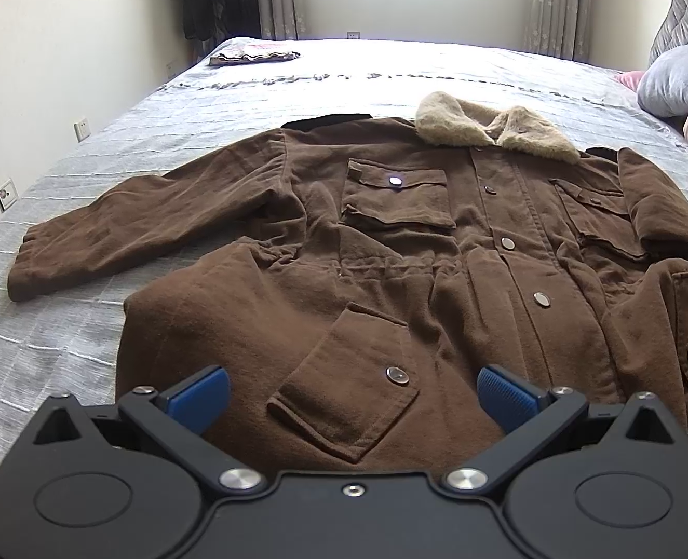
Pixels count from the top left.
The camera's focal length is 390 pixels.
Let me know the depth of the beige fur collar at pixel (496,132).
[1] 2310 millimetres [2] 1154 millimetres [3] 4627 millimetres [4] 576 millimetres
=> [4] 576 millimetres
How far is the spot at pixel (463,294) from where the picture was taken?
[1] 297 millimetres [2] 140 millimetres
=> [1] 297 millimetres
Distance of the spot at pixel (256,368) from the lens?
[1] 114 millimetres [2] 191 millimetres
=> [2] 191 millimetres
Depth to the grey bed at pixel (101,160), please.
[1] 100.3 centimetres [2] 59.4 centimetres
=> [2] 59.4 centimetres
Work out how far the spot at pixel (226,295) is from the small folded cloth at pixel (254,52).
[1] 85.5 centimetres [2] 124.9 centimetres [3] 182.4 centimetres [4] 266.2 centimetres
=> [2] 124.9 centimetres
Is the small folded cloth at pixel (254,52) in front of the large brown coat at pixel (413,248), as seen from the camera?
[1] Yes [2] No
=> [2] No
